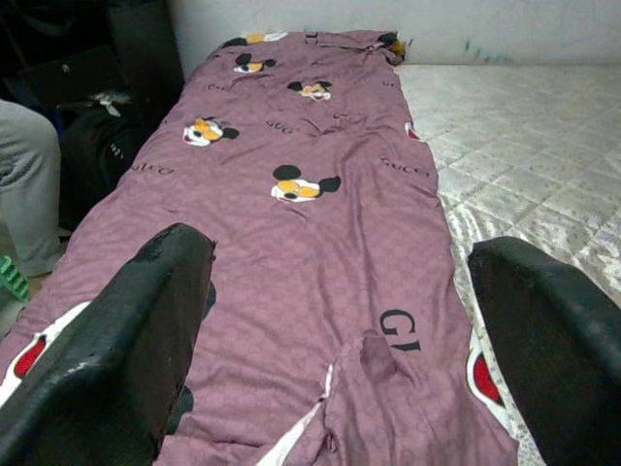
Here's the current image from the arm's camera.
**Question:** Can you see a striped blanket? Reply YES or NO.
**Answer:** NO

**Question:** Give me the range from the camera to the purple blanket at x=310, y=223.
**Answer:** 65.9 cm

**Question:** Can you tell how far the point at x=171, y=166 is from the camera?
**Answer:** 83.1 cm

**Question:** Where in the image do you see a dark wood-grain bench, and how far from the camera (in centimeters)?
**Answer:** There isn't a dark wood-grain bench in this view.

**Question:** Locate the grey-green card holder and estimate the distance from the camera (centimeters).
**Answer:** I don't see any grey-green card holder in this image.

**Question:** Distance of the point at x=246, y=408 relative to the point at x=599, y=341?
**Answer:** 40.3 cm

